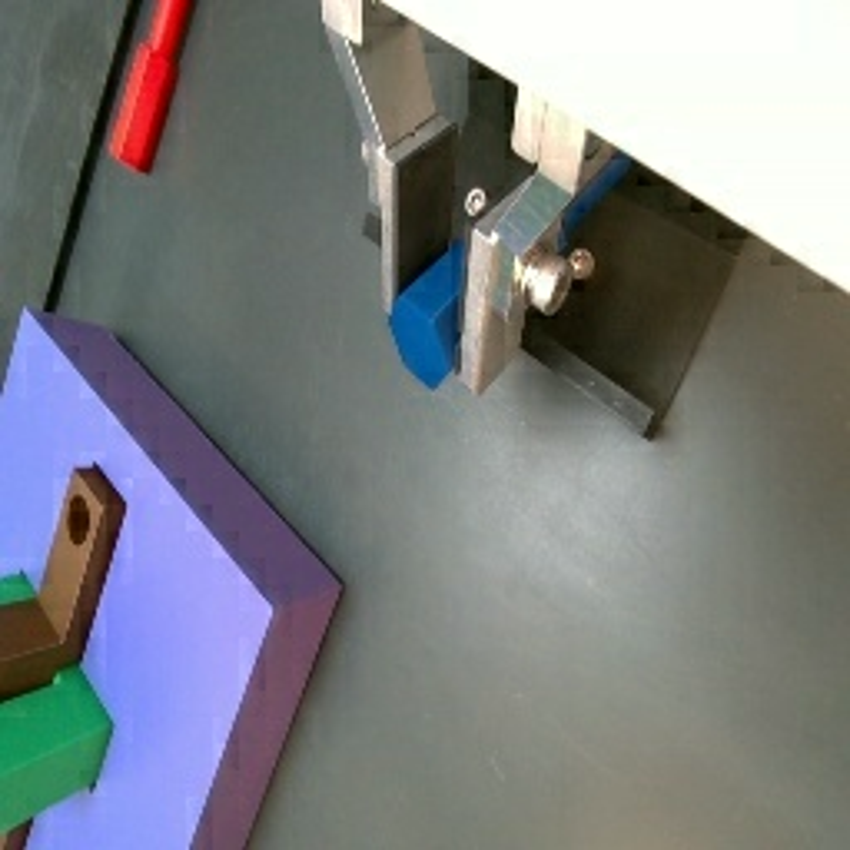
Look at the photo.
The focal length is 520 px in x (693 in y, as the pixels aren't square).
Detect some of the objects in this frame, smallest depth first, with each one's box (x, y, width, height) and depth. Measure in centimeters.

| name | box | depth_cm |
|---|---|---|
| purple board | [0, 312, 342, 538] | 22.9 |
| green block | [0, 667, 113, 166] | 23.9 |
| brown bracket | [0, 468, 126, 233] | 26.0 |
| red screwdriver | [110, 0, 83, 173] | 33.0 |

